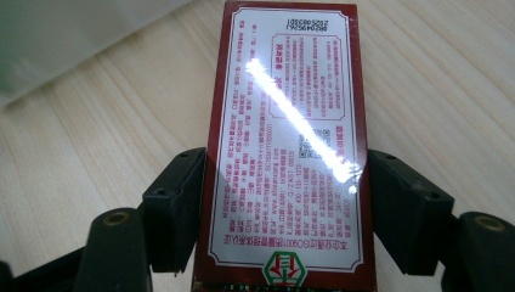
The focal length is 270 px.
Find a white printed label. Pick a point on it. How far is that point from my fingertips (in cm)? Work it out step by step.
Where the fingertips would meet: pixel (278, 161), depth ≈ 11.2 cm
White printed label: pixel (287, 200), depth ≈ 9.2 cm
Ahead = object depth − fingertip depth = 9.2 − 11.2 = -2.0 cm
Right of the fingertips ≈ 0.2 cm
Down from the fingertips ≈ 1.2 cm
Total distance = √(ahead² + right² + down²) = √((-2.0)² + 0.2² + 1.2²) = 2.3 cm
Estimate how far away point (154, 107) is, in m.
0.133
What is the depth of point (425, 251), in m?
0.066
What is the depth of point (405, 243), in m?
0.069
